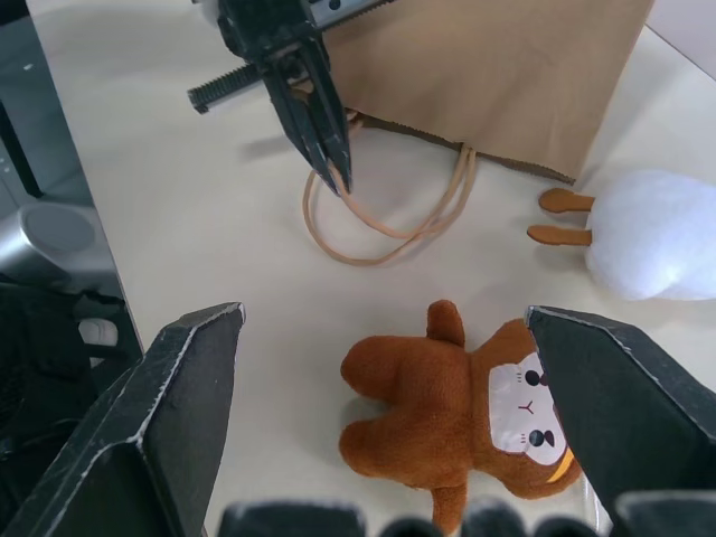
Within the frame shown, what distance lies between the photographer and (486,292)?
0.24 meters

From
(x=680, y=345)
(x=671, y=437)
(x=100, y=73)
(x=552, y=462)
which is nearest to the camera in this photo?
(x=671, y=437)

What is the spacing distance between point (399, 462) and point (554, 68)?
0.754 ft

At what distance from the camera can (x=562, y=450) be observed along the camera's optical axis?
0.552 feet

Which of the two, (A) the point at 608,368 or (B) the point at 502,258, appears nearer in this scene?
(A) the point at 608,368

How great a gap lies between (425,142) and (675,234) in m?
0.14

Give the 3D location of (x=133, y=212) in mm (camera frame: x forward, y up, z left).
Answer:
(259, 34, 129)

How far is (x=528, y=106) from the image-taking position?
0.850 feet

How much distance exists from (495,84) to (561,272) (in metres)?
0.12

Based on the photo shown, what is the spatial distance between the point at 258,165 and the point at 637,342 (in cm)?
23.7

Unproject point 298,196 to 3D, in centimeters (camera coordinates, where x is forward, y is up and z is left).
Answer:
(26.2, 4.3, 3.2)

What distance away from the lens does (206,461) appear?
0.07m

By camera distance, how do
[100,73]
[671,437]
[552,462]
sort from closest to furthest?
1. [671,437]
2. [552,462]
3. [100,73]

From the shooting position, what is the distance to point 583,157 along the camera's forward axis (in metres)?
0.26

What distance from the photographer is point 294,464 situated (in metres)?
0.20

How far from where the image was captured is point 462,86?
0.27 m

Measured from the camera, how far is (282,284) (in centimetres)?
23.9

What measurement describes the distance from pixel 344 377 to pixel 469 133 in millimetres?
166

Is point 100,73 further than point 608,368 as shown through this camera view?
Yes

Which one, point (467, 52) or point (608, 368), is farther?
point (467, 52)

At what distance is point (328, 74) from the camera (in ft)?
0.68

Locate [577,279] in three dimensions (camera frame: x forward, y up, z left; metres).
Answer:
(0.239, -0.006, -0.122)
